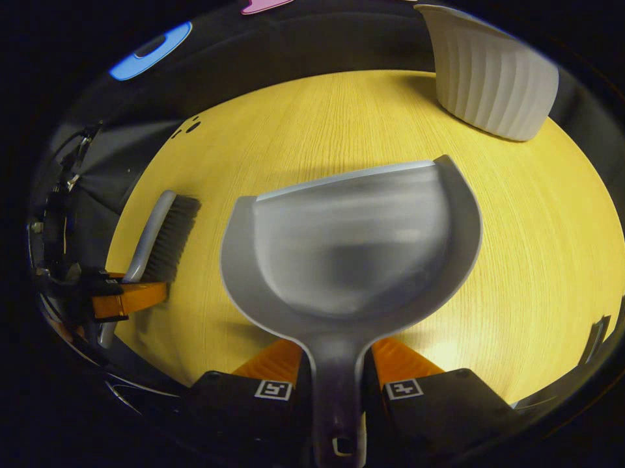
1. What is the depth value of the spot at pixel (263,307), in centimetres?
14.6
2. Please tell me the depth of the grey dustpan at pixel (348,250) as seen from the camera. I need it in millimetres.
172
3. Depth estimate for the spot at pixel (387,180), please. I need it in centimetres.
17.5
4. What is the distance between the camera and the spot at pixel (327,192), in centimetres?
19.1
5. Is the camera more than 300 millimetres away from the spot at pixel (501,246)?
no
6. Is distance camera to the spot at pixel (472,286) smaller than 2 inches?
no
